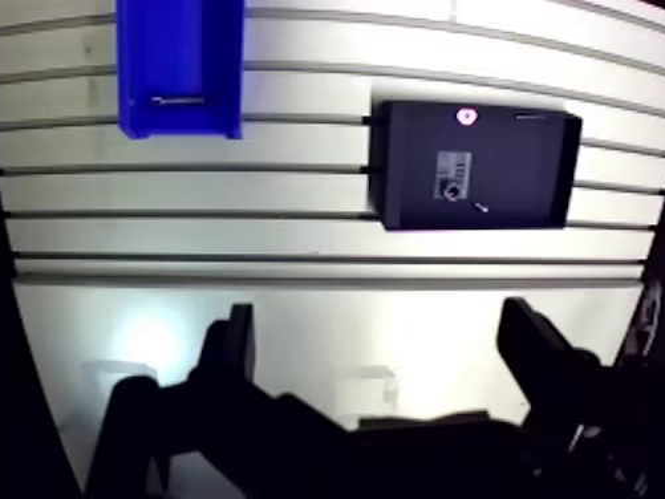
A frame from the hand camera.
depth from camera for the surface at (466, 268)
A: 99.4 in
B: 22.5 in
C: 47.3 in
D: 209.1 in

B: 22.5 in

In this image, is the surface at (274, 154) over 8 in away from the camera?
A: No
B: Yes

B: Yes

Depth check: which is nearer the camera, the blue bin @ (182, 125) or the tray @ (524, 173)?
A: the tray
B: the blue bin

B: the blue bin

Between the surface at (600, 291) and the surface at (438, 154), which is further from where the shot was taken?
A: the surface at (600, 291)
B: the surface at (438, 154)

A: the surface at (600, 291)

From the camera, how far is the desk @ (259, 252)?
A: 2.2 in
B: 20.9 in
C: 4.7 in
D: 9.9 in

B: 20.9 in

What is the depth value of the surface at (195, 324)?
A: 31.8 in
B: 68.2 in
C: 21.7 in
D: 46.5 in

C: 21.7 in

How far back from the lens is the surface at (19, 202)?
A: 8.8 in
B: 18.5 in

B: 18.5 in

